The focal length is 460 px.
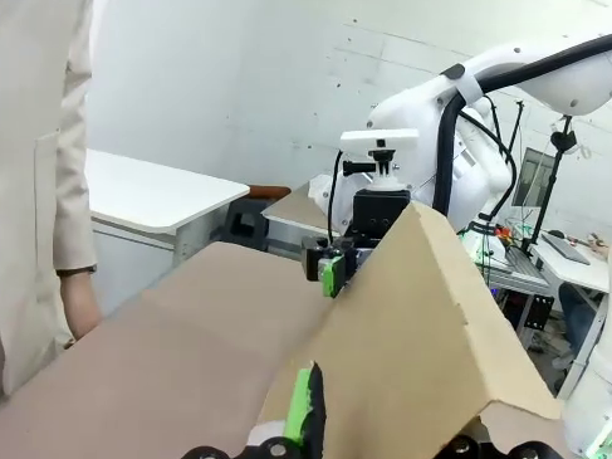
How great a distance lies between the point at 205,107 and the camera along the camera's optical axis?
2.67m

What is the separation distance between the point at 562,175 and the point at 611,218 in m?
0.55

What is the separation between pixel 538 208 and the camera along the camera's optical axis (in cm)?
218.2

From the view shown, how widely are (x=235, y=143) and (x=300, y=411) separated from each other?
3.15 m

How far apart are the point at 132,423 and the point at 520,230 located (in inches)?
86.65

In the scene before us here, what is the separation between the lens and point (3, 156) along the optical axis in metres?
0.32

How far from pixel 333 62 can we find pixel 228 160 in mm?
1005

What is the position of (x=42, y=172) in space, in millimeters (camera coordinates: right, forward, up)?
(-259, 392, 58)

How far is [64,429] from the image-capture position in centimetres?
34.2

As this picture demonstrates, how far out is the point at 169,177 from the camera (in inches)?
51.63

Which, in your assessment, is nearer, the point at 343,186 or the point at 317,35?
the point at 343,186

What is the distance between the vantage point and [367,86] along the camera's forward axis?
2.95 meters

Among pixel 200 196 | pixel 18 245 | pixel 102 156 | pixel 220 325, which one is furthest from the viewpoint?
pixel 102 156

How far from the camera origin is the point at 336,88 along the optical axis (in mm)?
2990

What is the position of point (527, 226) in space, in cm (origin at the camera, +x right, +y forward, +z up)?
(116.2, 220.4, 2.4)

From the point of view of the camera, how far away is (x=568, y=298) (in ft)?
6.71

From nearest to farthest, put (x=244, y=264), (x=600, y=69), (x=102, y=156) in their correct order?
(x=600, y=69) < (x=244, y=264) < (x=102, y=156)

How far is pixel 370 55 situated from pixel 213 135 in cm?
116.9

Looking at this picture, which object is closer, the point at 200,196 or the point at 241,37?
the point at 200,196

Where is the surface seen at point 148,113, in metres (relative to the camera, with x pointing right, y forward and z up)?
(-0.772, 2.099, 0.569)

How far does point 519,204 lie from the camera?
7.224ft

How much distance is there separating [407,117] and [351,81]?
8.615ft

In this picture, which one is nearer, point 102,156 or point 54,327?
point 54,327
